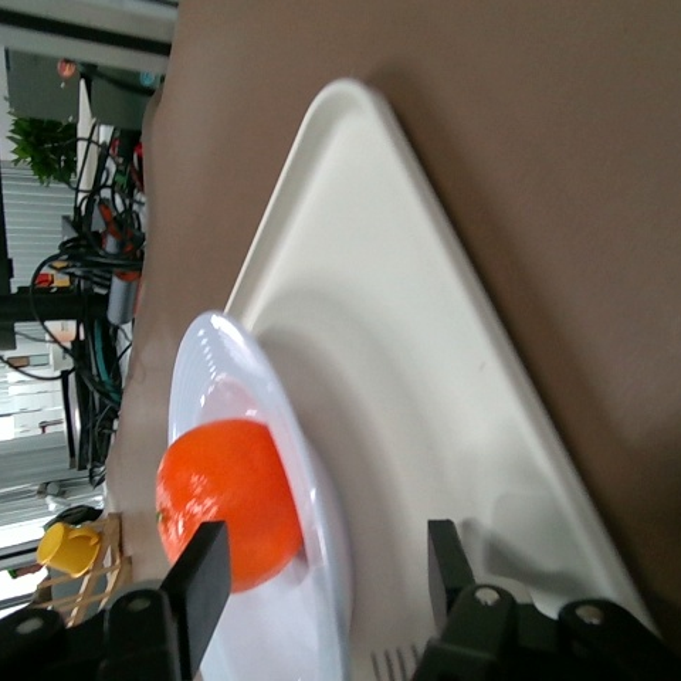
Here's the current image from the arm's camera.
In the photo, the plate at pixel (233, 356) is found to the left of the gripper.
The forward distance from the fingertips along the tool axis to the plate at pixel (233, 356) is 8.1 cm.
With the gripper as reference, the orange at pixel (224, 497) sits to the left.
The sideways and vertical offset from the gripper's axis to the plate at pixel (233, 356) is 4.5 cm to the left and 4.5 cm up.
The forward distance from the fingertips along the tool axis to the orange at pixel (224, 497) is 5.3 cm.
